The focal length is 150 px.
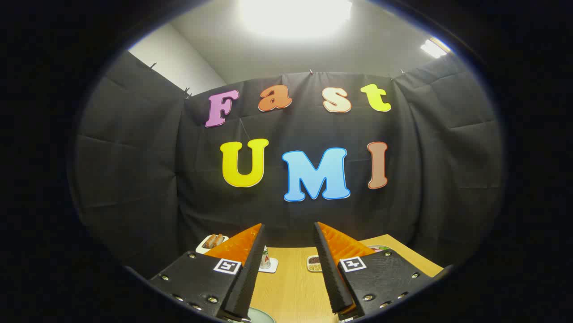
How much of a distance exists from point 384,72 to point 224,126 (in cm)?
258.5

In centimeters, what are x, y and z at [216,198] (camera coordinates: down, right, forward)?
(23.1, -48.4, 86.8)

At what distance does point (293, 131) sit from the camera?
0.868 metres

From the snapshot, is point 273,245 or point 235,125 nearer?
point 273,245

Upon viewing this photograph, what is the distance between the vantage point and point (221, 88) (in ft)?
3.306

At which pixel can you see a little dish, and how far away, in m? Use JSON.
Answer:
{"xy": [314, 264], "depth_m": 0.584}

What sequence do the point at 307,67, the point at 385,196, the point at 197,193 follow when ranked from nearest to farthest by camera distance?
the point at 385,196, the point at 197,193, the point at 307,67

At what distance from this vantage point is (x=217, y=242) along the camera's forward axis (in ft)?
1.765

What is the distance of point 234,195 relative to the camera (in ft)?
2.812

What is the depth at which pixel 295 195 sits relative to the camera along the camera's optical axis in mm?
820

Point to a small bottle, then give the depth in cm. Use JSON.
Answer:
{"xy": [265, 259], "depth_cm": 55.7}

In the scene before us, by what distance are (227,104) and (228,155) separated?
488 mm

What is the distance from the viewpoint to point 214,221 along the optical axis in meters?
0.856

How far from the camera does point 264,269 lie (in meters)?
0.540

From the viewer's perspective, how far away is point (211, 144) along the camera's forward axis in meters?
0.919

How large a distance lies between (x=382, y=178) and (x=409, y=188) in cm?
27.1

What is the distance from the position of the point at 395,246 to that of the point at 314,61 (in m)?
2.866

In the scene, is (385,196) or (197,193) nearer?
(385,196)

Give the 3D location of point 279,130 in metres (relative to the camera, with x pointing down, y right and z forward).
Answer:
(-0.259, -0.065, 0.877)
